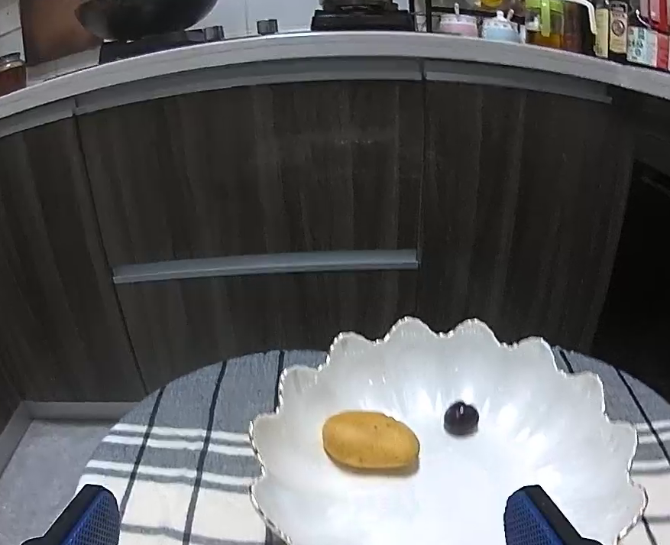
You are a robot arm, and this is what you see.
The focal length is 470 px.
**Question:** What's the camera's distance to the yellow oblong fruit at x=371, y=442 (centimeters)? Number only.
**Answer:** 33.4

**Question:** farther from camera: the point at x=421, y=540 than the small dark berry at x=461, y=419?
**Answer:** no

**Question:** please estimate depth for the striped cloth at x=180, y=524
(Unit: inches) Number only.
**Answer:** 11.9

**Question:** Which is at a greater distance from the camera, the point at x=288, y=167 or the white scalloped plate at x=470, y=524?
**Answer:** point at x=288, y=167

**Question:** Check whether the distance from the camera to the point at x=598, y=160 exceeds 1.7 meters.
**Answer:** no

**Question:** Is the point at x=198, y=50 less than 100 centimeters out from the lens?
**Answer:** yes

